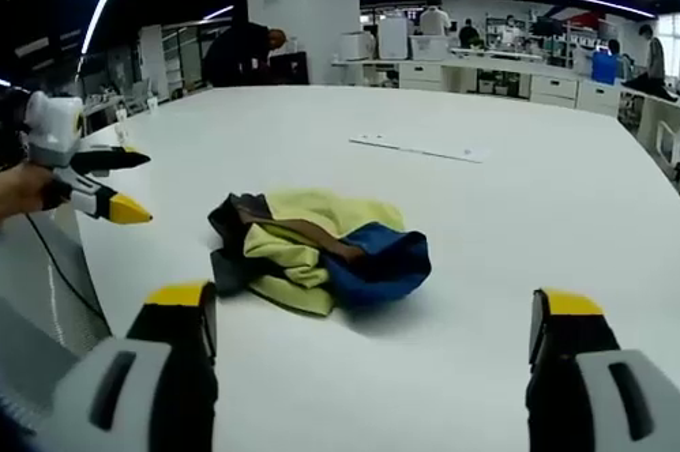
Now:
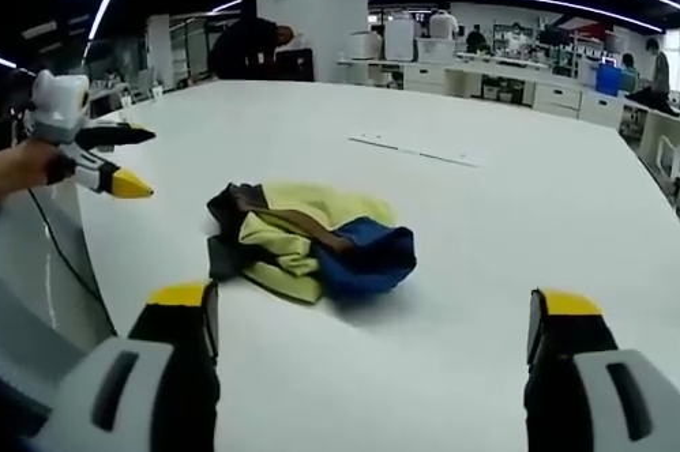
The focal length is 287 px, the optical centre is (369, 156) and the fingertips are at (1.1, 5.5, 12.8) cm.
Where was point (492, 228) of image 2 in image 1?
[501, 225]
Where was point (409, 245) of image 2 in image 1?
[423, 250]
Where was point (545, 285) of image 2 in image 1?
[549, 285]
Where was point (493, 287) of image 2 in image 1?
[501, 287]
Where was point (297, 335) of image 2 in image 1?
[307, 346]
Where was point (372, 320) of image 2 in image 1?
[385, 329]
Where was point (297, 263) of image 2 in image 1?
[307, 275]
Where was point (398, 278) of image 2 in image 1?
[412, 284]
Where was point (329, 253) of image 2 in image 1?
[338, 263]
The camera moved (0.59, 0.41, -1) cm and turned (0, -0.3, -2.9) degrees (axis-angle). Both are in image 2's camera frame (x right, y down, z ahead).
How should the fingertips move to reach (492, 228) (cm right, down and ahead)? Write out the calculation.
Match in image 1: (501, 225)
Lens distortion: too large to triangulate
Depth by eye ≈ 34.6 cm
Right of the camera ≈ 16.3 cm
Down from the camera ≈ 9.4 cm
From the fingertips = (right, down, depth) - fingertips = (16.3, 9.4, 34.6) - (1.1, 5.5, 12.8) = (15.2, 3.9, 21.8) cm
Would closing now pinch that exact spot? no
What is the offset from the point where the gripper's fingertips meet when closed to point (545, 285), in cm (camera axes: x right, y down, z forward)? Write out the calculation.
Match in image 1: (549, 285)
Lens distortion: too large to triangulate
Depth by eye ≈ 24.4 cm
Right of the camera ≈ 19.0 cm
Down from the camera ≈ 13.9 cm
From the fingertips = (right, down, depth) - fingertips = (19.0, 13.9, 24.4) - (1.1, 5.5, 12.8) = (17.9, 8.4, 11.6) cm
Would closing now pinch that exact spot? no
